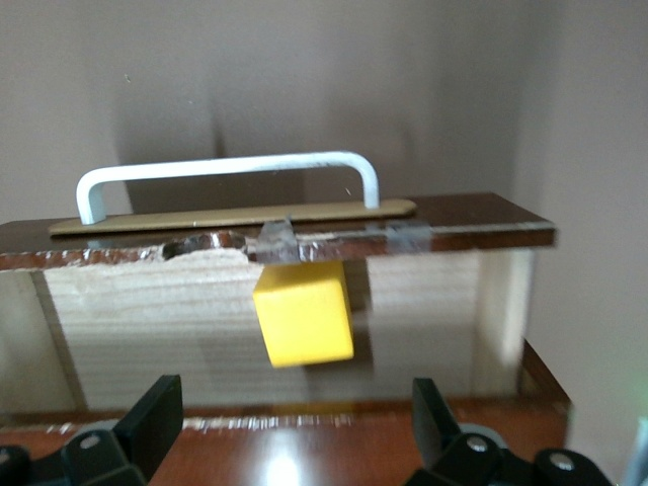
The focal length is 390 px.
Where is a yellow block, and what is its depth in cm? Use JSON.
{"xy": [300, 299], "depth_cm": 21.1}
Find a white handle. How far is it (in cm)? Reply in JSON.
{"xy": [88, 187], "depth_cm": 21.5}
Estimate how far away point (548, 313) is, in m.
0.40
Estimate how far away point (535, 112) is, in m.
0.33
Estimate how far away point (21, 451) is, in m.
0.10
